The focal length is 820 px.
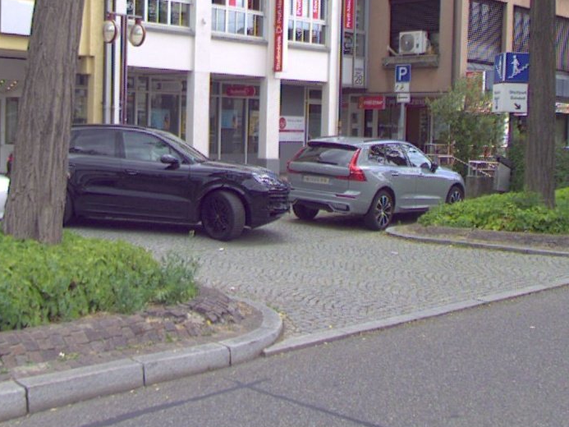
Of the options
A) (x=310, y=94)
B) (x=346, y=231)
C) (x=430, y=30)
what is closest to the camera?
(x=346, y=231)

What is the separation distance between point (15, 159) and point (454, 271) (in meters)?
5.60

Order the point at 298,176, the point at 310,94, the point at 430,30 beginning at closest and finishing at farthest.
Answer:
1. the point at 298,176
2. the point at 310,94
3. the point at 430,30

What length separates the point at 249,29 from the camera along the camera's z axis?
26102mm

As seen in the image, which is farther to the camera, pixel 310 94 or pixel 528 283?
pixel 310 94

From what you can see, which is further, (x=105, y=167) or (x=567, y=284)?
(x=105, y=167)

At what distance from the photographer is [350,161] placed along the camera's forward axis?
15.1 m

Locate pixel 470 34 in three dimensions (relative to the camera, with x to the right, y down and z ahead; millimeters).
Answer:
(6393, -6036, 29260)

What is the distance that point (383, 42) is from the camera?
102 feet

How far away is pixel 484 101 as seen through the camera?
84.1 ft

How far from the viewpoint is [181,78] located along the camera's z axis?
78.0ft

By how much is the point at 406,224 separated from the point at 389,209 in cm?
89

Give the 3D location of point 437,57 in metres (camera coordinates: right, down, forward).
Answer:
(5.29, -5.32, 29.38)

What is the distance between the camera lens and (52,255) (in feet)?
20.2

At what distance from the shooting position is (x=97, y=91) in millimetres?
20380

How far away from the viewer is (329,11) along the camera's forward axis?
27471 mm

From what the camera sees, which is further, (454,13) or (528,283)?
(454,13)

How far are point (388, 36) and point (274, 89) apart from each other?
723 cm

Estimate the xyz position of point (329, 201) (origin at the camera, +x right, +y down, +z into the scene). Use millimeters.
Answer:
(783, -222, 15246)

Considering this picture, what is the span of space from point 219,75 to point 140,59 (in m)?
5.19

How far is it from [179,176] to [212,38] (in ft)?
37.7

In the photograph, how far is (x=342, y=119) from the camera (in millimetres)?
28079

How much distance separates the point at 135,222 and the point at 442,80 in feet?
59.8
